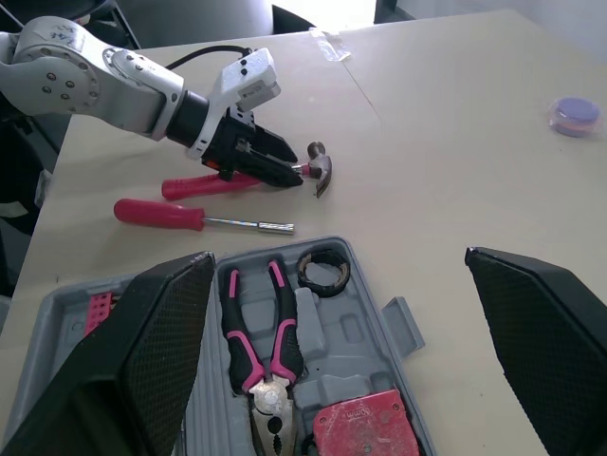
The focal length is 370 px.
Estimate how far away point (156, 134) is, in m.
0.35
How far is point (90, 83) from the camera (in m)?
0.29
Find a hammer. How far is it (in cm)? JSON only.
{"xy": [319, 168], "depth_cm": 41.1}
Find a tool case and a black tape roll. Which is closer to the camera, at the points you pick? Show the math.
Tool case: at (355, 346), depth ≈ 26.9 cm
Black tape roll: at (329, 256), depth ≈ 31.3 cm
Compare the depths: 26.9 < 31.3
Closer to the camera: tool case
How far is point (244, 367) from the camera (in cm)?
24.5
